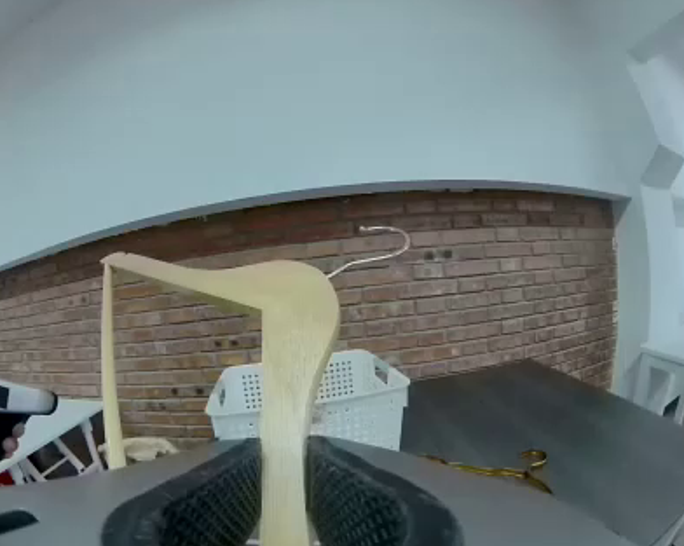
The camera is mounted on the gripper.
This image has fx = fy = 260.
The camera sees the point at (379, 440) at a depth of 16.5 inches.
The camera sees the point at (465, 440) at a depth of 21.4 inches.
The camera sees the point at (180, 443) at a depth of 31.6 inches.
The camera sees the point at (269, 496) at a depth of 3.5 inches.
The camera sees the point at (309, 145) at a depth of 30.6 inches.
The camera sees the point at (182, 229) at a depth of 33.4 inches.
